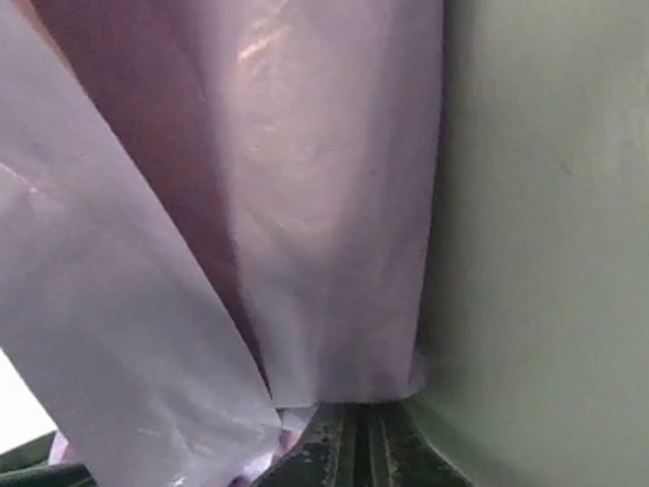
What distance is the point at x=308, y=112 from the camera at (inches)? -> Estimated at 4.4 in.
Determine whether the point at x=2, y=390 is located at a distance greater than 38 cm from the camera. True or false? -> True.
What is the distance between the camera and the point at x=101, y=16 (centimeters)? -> It's 14.0 cm away.
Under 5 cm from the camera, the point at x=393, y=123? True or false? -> False.
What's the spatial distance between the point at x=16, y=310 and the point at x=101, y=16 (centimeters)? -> roughly 5.3 cm
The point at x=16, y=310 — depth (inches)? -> Somewhere near 5.1 in.
